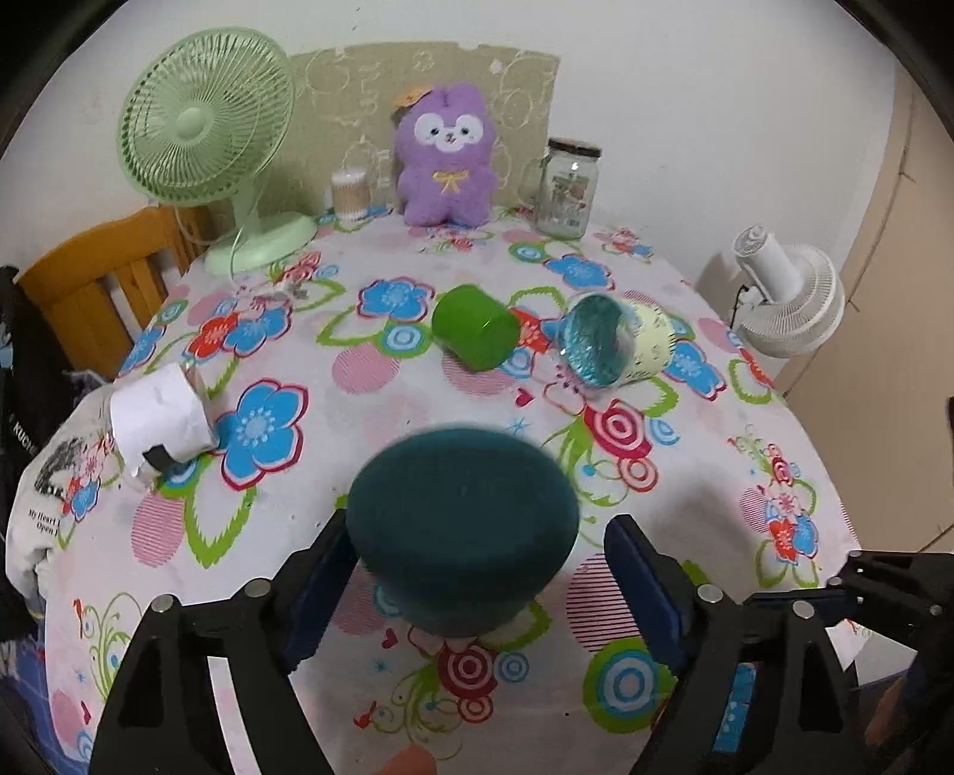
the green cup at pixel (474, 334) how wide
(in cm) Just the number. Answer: 6.7
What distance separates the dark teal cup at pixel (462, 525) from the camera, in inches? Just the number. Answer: 3.3
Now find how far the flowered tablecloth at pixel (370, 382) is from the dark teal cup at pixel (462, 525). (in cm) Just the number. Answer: 19.7
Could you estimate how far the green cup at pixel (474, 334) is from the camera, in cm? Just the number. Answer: 24.1
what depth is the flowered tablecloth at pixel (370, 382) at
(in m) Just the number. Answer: 0.259
